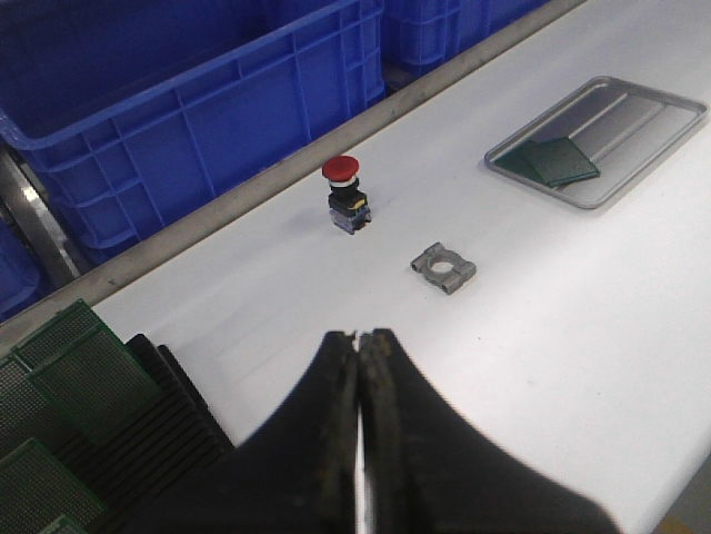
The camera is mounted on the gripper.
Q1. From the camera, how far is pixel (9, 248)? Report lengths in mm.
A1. Approximately 510 millimetres.

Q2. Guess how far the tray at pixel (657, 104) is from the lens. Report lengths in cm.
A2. Approximately 66.5 centimetres.

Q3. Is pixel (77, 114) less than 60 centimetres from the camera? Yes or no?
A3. No.

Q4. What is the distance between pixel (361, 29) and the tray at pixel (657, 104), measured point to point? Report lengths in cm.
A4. Approximately 36.8 centimetres.

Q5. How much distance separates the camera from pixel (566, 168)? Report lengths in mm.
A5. Approximately 603 millimetres.

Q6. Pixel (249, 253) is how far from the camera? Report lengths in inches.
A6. Approximately 23.3 inches.

